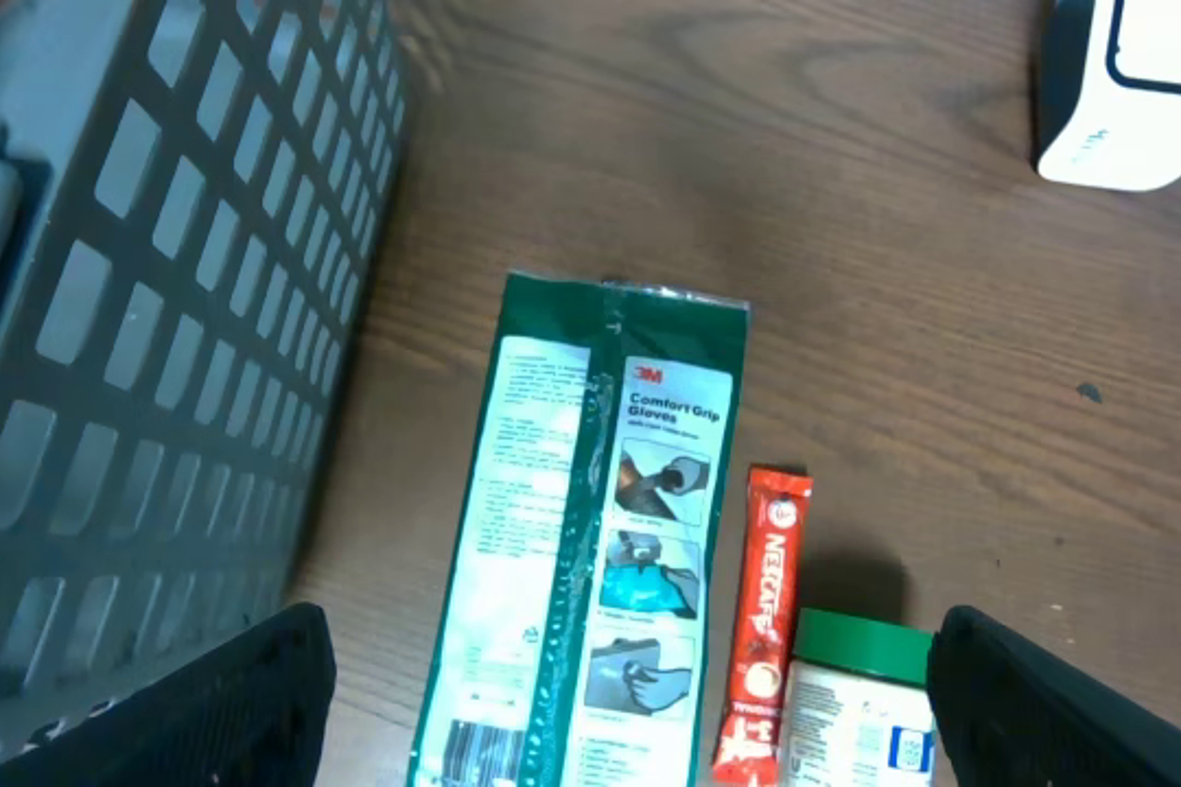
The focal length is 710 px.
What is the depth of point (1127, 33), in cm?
38.9
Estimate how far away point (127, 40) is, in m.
0.150
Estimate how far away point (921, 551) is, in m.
0.383
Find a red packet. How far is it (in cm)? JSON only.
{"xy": [779, 490], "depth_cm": 38.0}
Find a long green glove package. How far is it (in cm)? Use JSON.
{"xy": [565, 680], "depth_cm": 34.3}
